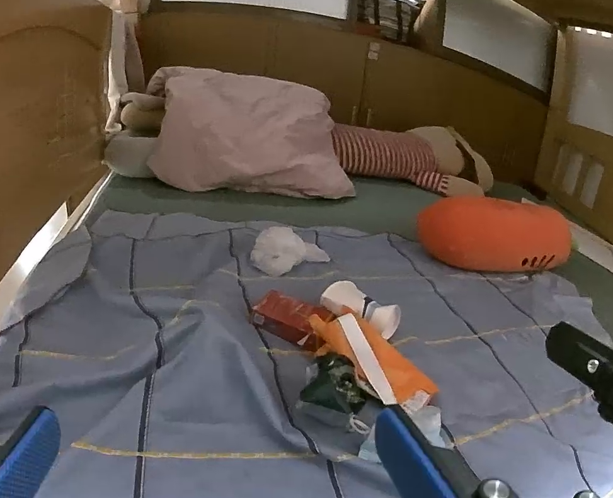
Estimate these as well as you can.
Prompt: What depth does the camera see the spot at [223, 254] at?
A) 291 mm
B) 145 mm
C) 582 mm
D) 1166 mm
Response: C

Prompt: distance camera the orange mailer bag located at [376, 361]
A) 389 mm
B) 701 mm
Response: A

Prompt: Find the distance between the spot at [240, 136] and the camera.
A) 269 mm
B) 861 mm
C) 1542 mm
D) 481 mm
Response: B

Prompt: Compute the depth of the spot at [268, 211] in camera coordinates.
A) 779 mm
B) 447 mm
Response: A

Prompt: please estimate depth for the spot at [429, 109]
A) 1496 mm
B) 2532 mm
C) 884 mm
Response: A

